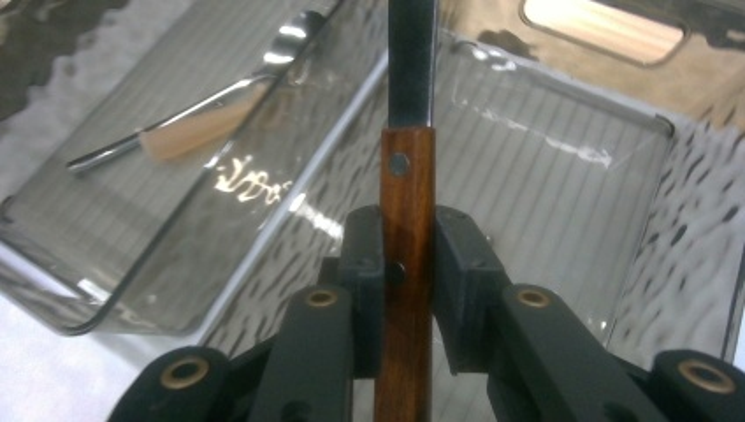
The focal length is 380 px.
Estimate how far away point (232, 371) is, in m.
0.058
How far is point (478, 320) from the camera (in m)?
0.070
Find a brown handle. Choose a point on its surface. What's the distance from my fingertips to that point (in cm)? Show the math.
Where the fingertips would meet: pixel (402, 233), depth ≈ 11.2 cm
Brown handle: pixel (169, 141), depth ≈ 22.4 cm
Forward = object depth - fingertip depth = 22.4 - 11.2 = 11.2 cm
Right of the fingertips ≈ -12.8 cm
Down from the fingertips ≈ -4.8 cm
Distance = √(forward² + right² + down²) = √(11.2² + (-12.8)² + (-4.8)²) = 17.7 cm
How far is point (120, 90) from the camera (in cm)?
25.8
